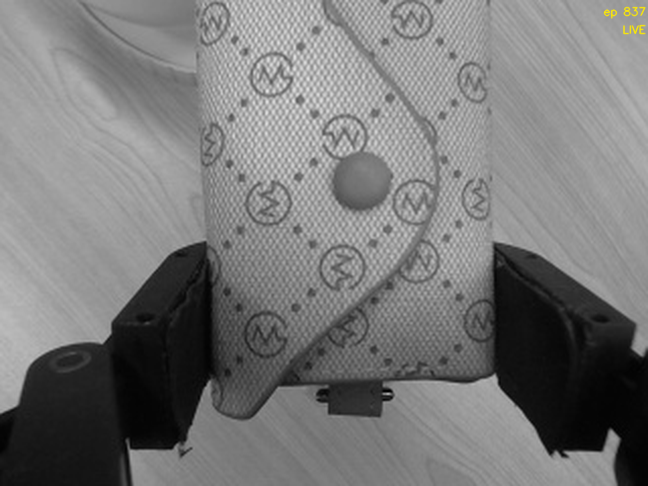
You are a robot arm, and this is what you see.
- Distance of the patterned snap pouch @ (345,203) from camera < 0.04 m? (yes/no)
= No.
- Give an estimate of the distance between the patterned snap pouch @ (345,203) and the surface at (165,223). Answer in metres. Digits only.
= 0.158
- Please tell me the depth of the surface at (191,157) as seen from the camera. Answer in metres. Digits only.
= 0.215
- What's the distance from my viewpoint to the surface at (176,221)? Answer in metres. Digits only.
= 0.213
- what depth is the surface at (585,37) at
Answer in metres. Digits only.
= 0.241
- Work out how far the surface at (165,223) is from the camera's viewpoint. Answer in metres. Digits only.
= 0.212
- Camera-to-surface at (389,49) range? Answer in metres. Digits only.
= 0.079
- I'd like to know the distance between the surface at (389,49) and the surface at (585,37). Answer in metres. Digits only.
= 0.222
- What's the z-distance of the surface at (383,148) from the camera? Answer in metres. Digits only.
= 0.077
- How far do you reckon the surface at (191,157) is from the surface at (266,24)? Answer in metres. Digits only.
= 0.149
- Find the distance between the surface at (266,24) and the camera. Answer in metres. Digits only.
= 0.076
